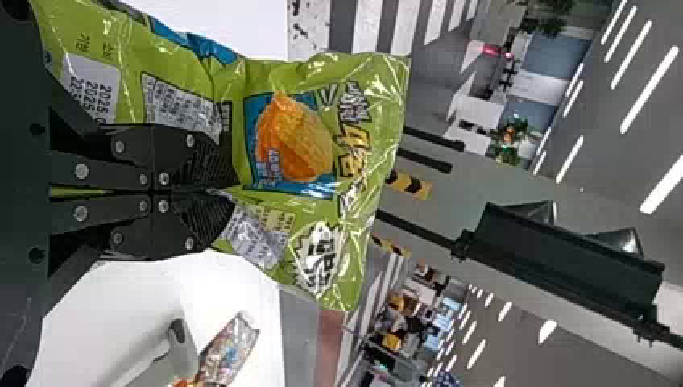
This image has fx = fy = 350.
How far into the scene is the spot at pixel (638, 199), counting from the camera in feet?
12.7
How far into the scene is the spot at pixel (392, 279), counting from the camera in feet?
28.7
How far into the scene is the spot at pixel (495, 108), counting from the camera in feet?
22.7
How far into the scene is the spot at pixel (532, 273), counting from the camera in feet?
5.1
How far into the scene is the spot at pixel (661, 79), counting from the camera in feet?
15.4
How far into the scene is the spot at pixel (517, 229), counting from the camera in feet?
5.2
